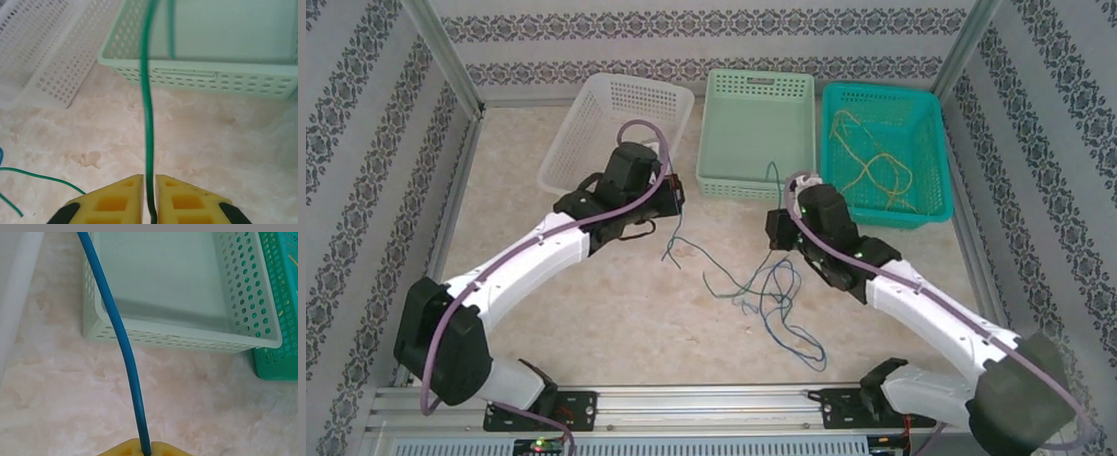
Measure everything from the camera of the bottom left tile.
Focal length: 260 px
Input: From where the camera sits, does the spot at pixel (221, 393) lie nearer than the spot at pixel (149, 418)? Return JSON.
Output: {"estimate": false}
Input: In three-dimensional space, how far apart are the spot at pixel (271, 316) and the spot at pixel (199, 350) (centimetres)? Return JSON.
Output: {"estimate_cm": 10.6}
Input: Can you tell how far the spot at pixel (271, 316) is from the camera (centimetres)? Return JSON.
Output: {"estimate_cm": 34.8}
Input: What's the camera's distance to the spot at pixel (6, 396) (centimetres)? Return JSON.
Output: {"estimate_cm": 23.7}
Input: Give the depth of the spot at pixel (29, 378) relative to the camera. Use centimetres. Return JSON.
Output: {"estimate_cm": 25.2}
